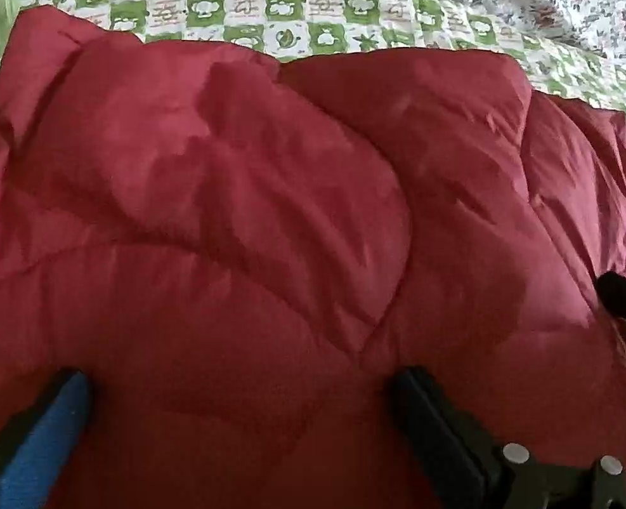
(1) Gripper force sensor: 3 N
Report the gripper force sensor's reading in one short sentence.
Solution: The gripper force sensor reads 3 N.
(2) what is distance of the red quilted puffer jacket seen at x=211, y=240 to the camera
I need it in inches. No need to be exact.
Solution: about 4 inches
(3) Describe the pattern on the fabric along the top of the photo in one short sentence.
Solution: It has a checkered pattern of green and white squares with small pictures in them.
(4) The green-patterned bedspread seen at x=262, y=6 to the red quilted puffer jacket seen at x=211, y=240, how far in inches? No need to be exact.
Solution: about 13 inches
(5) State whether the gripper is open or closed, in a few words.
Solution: It is open.
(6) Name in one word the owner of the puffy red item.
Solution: Unknown
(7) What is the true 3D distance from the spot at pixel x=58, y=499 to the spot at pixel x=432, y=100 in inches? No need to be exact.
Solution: about 8 inches
